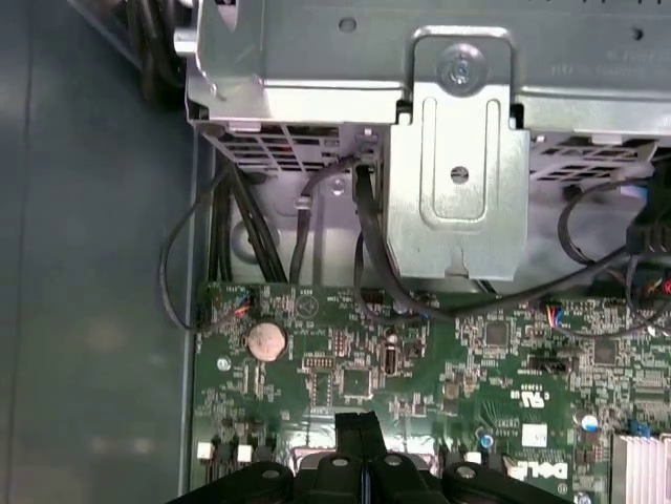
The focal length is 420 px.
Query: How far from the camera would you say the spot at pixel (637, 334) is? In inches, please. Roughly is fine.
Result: 9 in
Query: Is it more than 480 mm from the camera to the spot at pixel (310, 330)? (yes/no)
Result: No
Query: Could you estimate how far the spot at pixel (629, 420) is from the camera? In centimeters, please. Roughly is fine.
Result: 22 cm
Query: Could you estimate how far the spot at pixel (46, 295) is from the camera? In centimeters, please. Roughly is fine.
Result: 11 cm
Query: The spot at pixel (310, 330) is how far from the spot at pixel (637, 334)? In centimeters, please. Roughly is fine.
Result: 18 cm
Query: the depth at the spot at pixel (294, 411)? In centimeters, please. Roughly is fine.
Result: 22 cm
